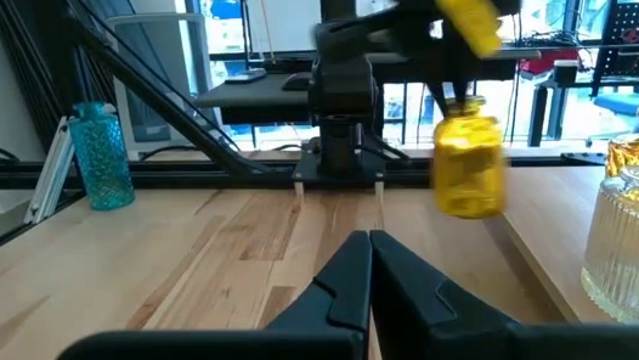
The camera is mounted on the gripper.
How far is it from the point at x=416, y=353 over to the point at x=258, y=84 in centimeters? Digits only.

105.7

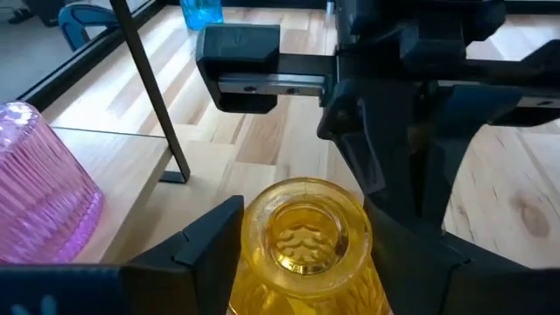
How far is it from the point at x=380, y=35 over to the point at x=261, y=237 in centimeters? Digits only.

9.3

